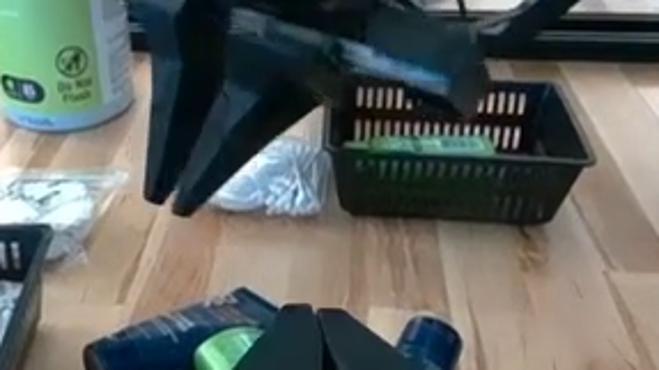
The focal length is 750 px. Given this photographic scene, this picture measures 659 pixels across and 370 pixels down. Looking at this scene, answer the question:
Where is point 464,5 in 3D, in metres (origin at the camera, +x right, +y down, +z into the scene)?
(0.132, -0.178, 0.773)

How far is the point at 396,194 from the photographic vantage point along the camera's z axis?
47.2cm

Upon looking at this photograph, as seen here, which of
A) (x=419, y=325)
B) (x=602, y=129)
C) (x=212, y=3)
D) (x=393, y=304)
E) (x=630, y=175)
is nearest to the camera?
(x=212, y=3)

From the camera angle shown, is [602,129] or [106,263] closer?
[106,263]

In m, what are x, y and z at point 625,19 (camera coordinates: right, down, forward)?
(0.276, -0.155, 0.745)

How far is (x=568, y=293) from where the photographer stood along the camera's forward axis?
0.427 m

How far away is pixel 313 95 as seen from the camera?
0.311 meters

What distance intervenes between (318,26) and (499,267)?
22.6cm

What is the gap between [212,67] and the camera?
1.000 feet

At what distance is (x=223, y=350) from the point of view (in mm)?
341

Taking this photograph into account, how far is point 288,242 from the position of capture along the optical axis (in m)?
0.455

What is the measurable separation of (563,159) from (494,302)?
0.305 feet

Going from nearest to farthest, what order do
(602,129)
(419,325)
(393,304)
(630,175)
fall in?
(419,325) → (393,304) → (630,175) → (602,129)

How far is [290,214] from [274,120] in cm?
18.0

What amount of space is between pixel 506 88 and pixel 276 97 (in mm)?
279

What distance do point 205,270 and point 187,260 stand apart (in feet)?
0.046

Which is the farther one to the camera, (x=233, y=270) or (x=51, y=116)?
(x=51, y=116)

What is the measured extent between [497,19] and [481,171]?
301 mm

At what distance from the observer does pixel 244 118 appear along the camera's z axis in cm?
28.7

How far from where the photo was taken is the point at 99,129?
569 mm

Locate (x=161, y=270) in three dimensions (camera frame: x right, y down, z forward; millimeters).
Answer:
(-99, 50, 427)

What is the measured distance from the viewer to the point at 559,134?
498 mm

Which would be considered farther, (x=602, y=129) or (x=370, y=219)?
(x=602, y=129)
